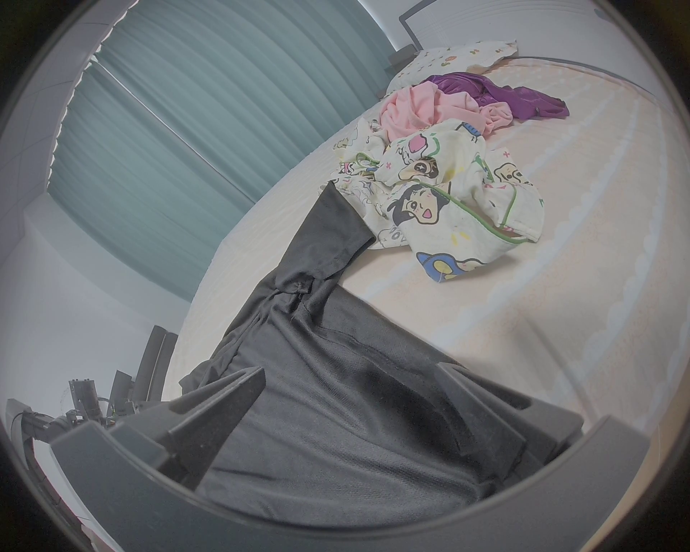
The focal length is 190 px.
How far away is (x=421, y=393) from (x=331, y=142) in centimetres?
102.2

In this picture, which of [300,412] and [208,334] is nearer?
[300,412]

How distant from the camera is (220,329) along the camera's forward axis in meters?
0.375

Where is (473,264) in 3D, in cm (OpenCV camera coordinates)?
(8.5, -0.8, 10.7)

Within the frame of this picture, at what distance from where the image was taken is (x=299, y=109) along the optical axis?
1.046 metres

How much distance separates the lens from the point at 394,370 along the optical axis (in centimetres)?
12.9

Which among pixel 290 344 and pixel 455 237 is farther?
pixel 290 344

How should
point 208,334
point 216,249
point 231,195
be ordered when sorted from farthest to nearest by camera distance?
point 216,249 → point 231,195 → point 208,334

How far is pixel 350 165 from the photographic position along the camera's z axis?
0.271 m

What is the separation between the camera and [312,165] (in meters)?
0.713

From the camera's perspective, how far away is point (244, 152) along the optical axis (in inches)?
45.38

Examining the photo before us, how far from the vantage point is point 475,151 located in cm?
11.4

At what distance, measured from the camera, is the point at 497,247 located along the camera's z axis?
89mm

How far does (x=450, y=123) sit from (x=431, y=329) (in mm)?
179

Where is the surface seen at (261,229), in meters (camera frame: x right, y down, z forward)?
(-0.289, -0.163, 0.605)

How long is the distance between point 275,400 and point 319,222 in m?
0.214

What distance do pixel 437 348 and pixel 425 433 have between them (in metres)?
0.059

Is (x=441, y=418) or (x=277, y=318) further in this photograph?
(x=277, y=318)

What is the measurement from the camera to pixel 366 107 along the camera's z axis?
112.1cm

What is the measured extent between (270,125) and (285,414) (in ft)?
5.314

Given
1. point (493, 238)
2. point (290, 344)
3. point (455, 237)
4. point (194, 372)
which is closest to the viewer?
point (493, 238)

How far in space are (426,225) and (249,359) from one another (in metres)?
0.277

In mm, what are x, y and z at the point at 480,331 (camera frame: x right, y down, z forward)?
(95, 38, 109)
